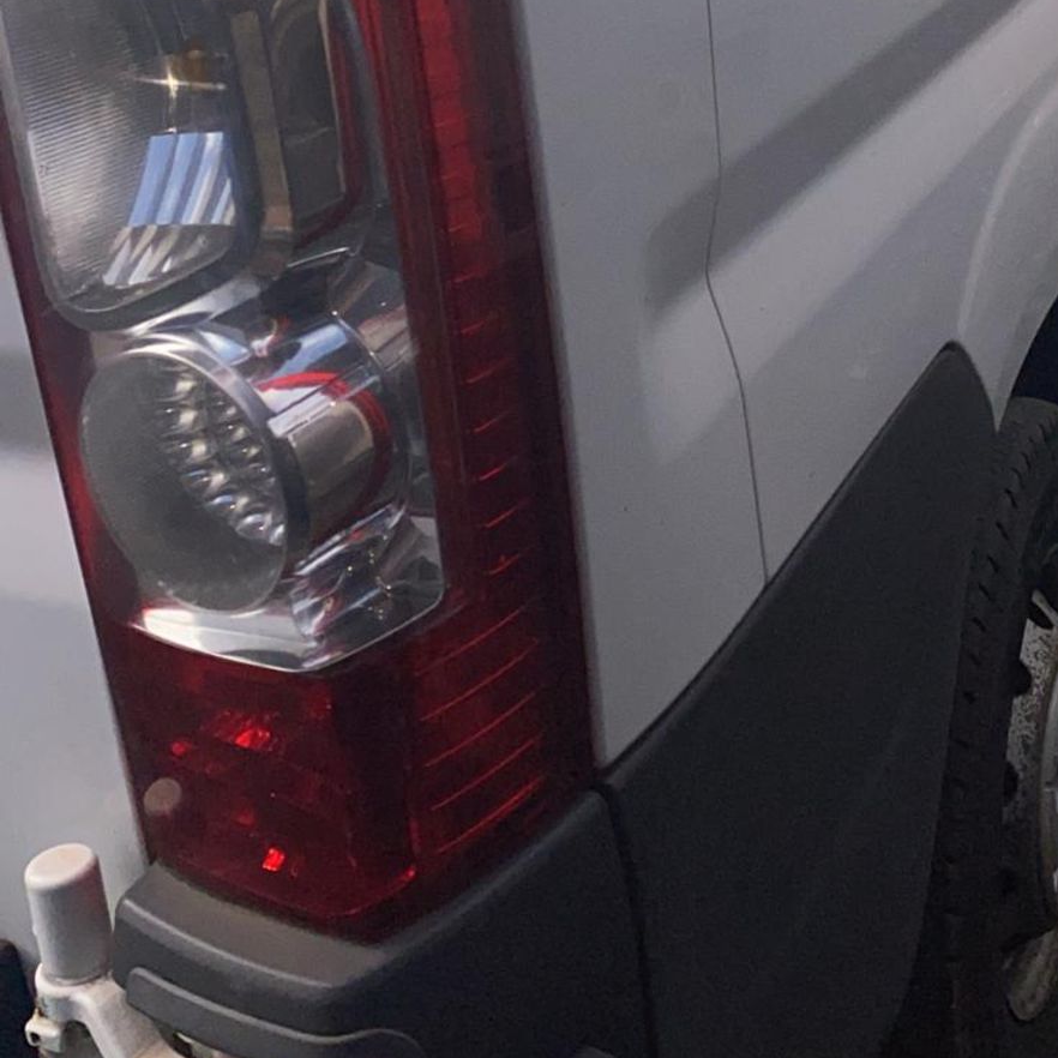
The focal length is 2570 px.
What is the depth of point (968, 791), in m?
2.08
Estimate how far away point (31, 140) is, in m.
1.43
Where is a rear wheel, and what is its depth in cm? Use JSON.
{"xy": [1013, 828], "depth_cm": 224.0}
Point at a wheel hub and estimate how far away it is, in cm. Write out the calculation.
Pixel: (1050, 799)
Endpoints: (1031, 1016), (1045, 597)
Apparent size = sqrt((1045 - 1031)^2 + (1016 - 597)^2) = 419 px
Actual size ≈ 37.9 cm
Distance from the camera = focal length * actual size / apparent size = 2570 * 37.9 / 419 = 232.5 cm
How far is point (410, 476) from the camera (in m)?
1.45
